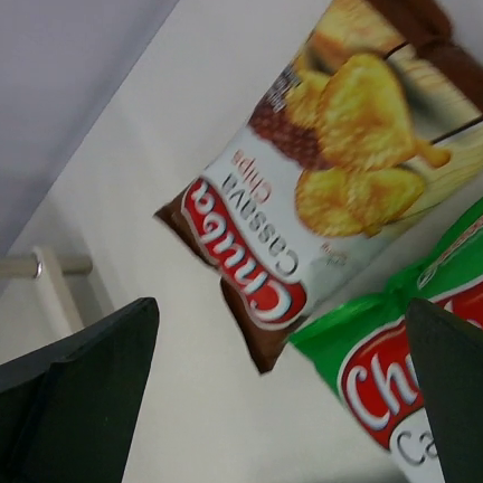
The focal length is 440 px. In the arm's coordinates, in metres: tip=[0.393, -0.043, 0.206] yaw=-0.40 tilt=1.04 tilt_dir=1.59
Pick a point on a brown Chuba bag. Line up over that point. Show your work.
Brown Chuba bag: at (381, 117)
Spot straight below the gripper: (414, 291)
Gap right in the picture ~ -0.012 m
Gap up in the picture ~ 0.103 m
Picture right, in the arm's axes = (cos(yaw), sin(yaw)) = (cos(-0.40), sin(-0.40)) = (0.921, -0.389)
Picture up, in the arm's axes = (-sin(yaw), cos(yaw)) = (0.389, 0.921)
Move = gap right * picture right + gap up * picture up = -0.012 * (0.921, -0.389) + 0.103 * (0.389, 0.921) = (0.029, 0.100) m
New position = tip + move = (0.393, -0.043) + (0.029, 0.100) = (0.422, 0.057) m
Length of the move = sqrt(0.029**2 + 0.100**2) = 0.104 m
Lined up already (within 0.02 m)? 0.104 >= 0.02, so no
